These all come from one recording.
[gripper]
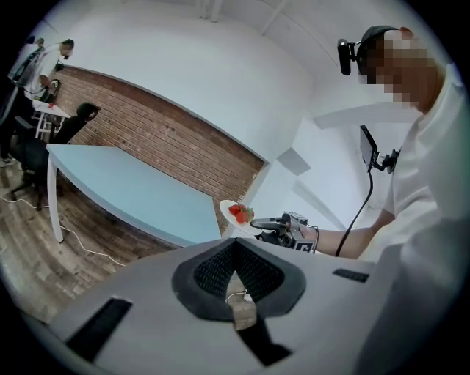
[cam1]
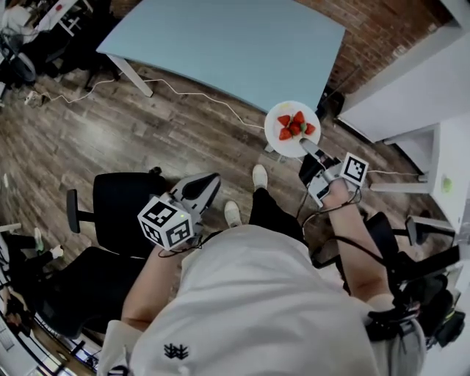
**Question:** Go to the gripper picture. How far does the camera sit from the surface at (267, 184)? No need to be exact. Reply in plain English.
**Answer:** The surface at (267, 184) appears at a camera distance of 116 centimetres.

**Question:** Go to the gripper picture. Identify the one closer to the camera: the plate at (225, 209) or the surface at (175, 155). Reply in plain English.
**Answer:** Comparing the plate at (225, 209) and the surface at (175, 155), the smaller distance from the camera belongs to the plate at (225, 209).

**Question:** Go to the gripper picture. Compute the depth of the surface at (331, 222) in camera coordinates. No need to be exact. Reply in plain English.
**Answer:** The camera depth at the surface at (331, 222) is 191 centimetres.

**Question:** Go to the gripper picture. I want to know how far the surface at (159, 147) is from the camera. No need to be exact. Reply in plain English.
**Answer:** The estimated depth of the surface at (159, 147) from the camera is 96 centimetres.

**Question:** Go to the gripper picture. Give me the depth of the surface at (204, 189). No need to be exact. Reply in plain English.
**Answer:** The distance from the camera to the surface at (204, 189) is 119 centimetres.

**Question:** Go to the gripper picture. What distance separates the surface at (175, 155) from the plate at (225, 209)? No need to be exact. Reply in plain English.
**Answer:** In the real scene, the surface at (175, 155) and the plate at (225, 209) are separated by 100 centimetres, point to point.

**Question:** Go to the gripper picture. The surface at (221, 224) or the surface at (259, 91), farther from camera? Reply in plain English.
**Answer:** Of the surface at (221, 224) and the surface at (259, 91), the one with the larger depth is the surface at (221, 224).

